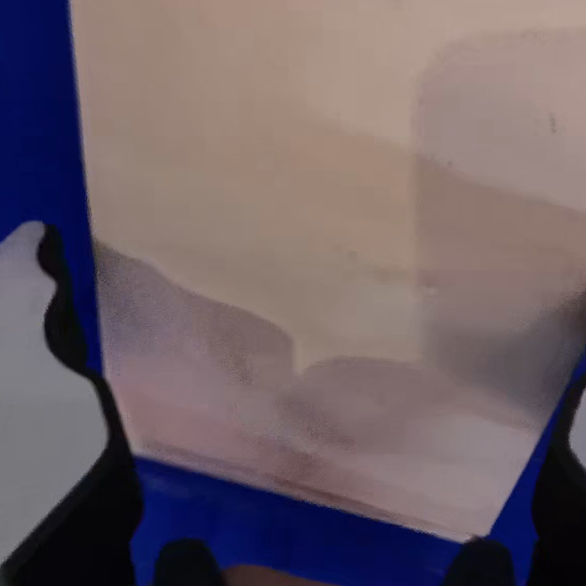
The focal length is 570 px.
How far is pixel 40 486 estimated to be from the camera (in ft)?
0.231

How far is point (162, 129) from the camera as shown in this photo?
3.97 inches

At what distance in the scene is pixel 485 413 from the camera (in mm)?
123

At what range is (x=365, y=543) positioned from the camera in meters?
0.174

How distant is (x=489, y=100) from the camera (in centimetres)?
8.4

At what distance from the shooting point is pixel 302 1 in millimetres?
82

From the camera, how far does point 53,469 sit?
72 millimetres

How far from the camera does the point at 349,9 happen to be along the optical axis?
81 mm

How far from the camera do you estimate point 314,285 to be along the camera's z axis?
11.3 centimetres

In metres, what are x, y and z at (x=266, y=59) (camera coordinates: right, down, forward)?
(-0.004, -0.038, 0.088)
